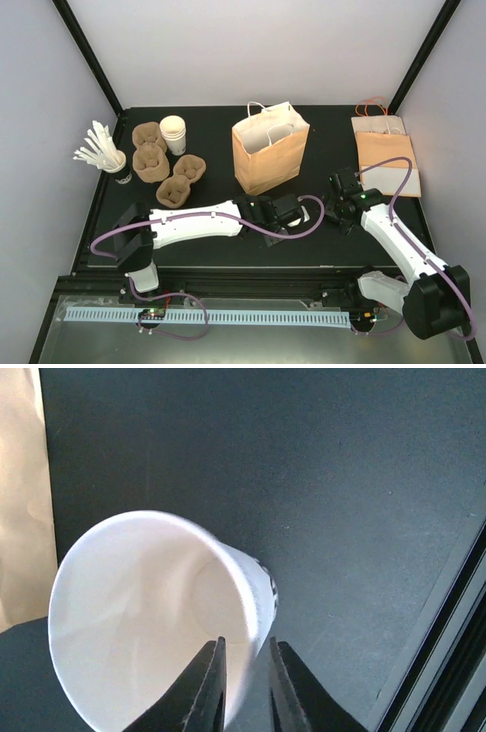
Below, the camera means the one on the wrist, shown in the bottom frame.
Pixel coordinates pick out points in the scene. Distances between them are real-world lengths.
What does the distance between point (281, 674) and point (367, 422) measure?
18.4 cm

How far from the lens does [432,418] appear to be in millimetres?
190

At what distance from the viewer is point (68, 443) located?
243 mm

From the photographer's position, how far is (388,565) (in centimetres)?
19.7

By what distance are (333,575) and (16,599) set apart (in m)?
0.219

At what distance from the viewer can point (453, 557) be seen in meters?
0.190

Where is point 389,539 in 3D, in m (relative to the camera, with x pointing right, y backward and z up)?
(0.096, -0.197, 0.007)

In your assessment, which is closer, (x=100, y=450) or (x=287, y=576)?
(x=287, y=576)

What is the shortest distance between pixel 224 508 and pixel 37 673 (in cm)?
21.1

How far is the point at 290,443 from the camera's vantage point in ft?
0.682

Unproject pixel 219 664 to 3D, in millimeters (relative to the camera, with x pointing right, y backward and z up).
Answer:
(-6, -82, -31)

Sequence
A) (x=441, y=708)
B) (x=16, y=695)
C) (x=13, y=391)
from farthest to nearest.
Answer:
(x=16, y=695) > (x=13, y=391) > (x=441, y=708)

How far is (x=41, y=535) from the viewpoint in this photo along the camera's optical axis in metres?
0.234

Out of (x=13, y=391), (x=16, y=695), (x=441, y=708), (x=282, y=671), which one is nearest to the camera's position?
(x=282, y=671)

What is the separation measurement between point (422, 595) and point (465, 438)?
0.102 metres

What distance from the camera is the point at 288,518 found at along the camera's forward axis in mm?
209

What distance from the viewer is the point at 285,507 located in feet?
0.688

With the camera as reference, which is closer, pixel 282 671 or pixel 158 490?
pixel 282 671

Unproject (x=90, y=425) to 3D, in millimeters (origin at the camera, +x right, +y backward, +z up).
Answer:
(-121, -239, 99)

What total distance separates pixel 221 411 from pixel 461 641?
0.223m

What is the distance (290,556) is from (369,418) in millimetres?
105

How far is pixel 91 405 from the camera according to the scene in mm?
238

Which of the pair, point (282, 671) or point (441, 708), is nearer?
point (282, 671)
